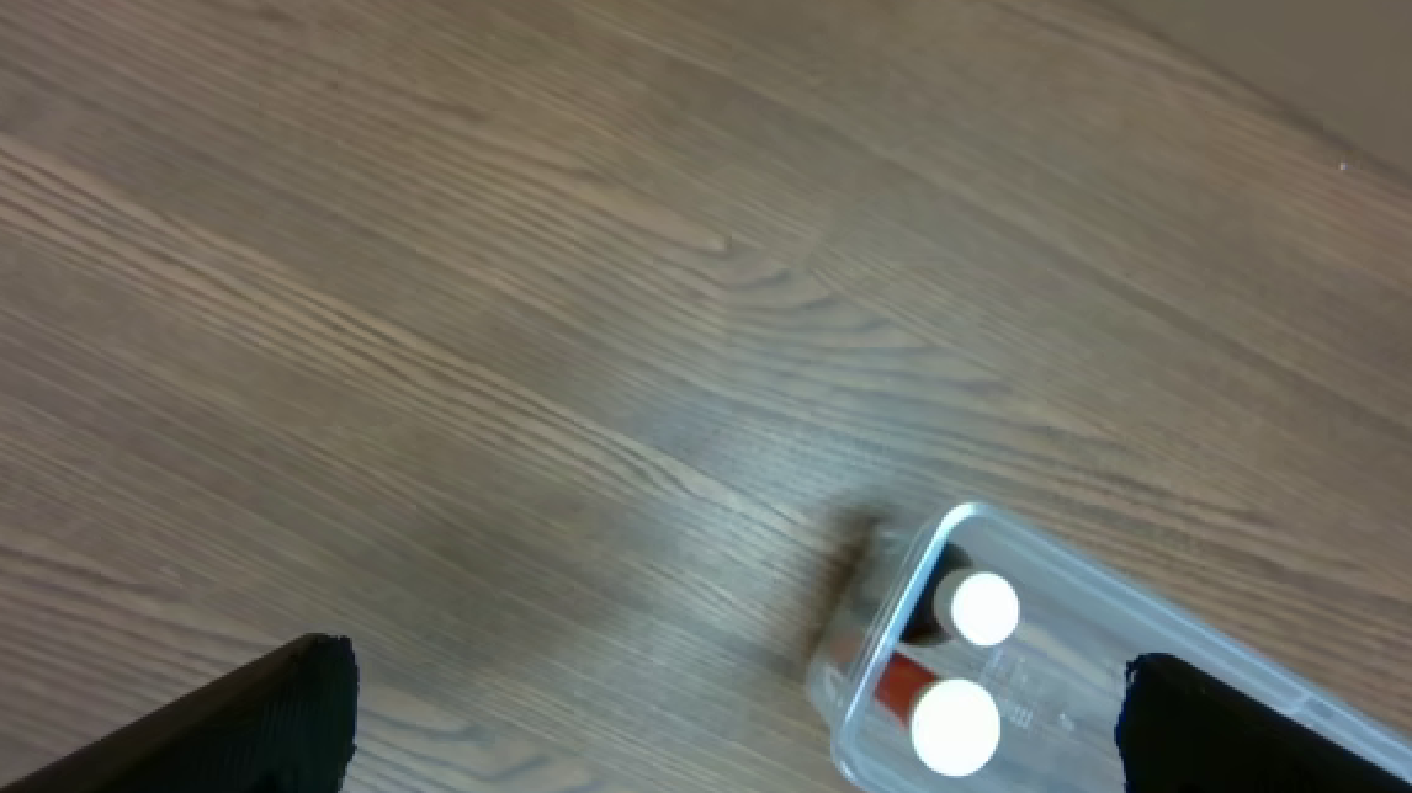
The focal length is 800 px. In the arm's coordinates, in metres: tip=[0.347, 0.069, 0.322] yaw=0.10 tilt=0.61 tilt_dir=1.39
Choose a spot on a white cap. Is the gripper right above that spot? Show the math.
White cap: pixel (954, 725)
Spot straight below the gripper: (612, 538)
Error right in the image ~ 0.120 m
Error up in the image ~ -0.059 m
Image right, in the arm's axes = (cos(yaw), sin(yaw)) = (cos(0.10), sin(0.10)) = (0.995, 0.100)
Image up, in the arm's axes = (-sin(yaw), cos(yaw)) = (-0.100, 0.995)
Move = error right * image right + error up * image up = 0.120 * (0.995, 0.100) + (-0.059) * (-0.100, 0.995) = (0.125, -0.047) m
Target = tip + move = (0.347, 0.069) + (0.125, -0.047) = (0.472, 0.022) m
Distance to move = sqrt(0.125**2 + (-0.047)**2) = 0.134 m
Lined up (within 0.02 m)? 0.134 >= 0.02, so no
